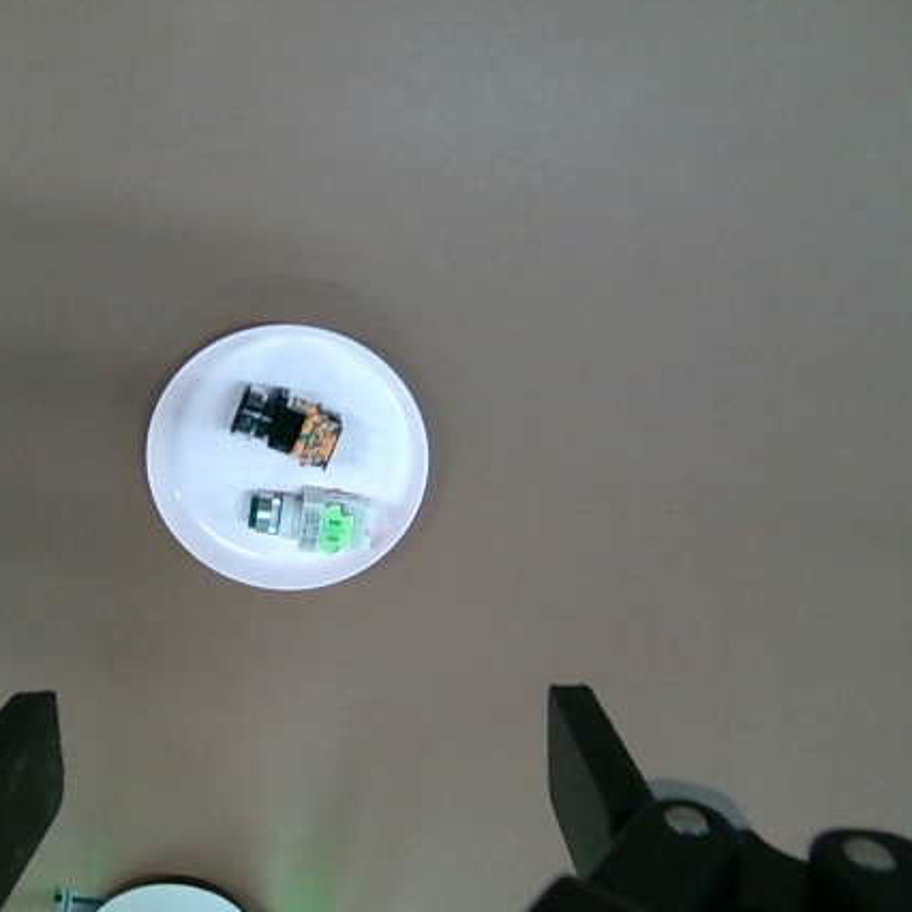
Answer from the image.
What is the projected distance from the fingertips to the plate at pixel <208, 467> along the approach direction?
38.8 cm forward.
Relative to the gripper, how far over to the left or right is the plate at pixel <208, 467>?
Approximately 8.5 cm left.
